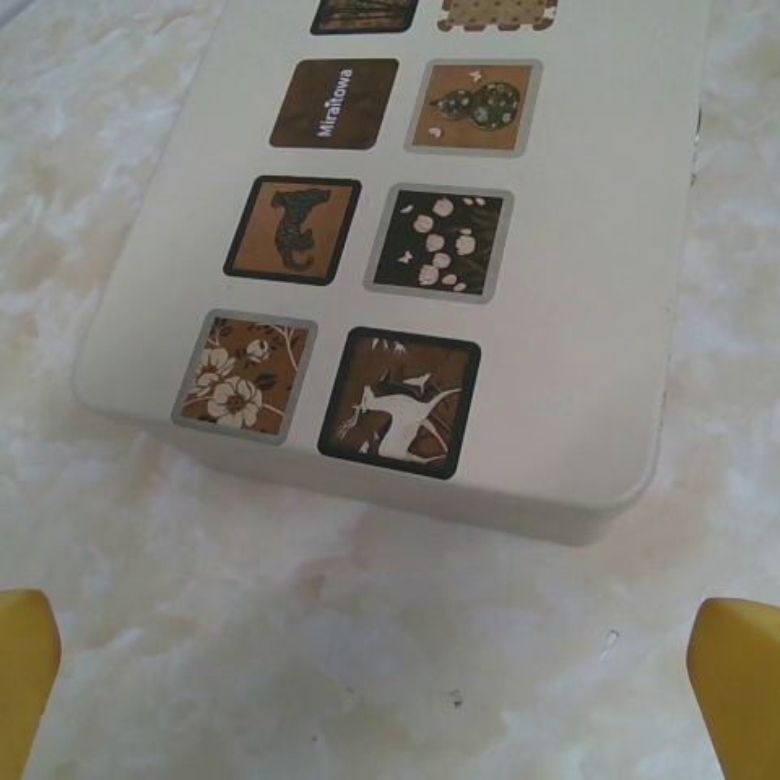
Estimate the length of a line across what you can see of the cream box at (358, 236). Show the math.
Actual size ≈ 17.4 cm
Opposite edges: (144, 209), (676, 276)
Size in pixels = sqrt((676 - 144)^2 + (276 - 209)^2) = 536 px
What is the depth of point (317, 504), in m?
0.26
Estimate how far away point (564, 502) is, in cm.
15.7
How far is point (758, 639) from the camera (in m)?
0.08
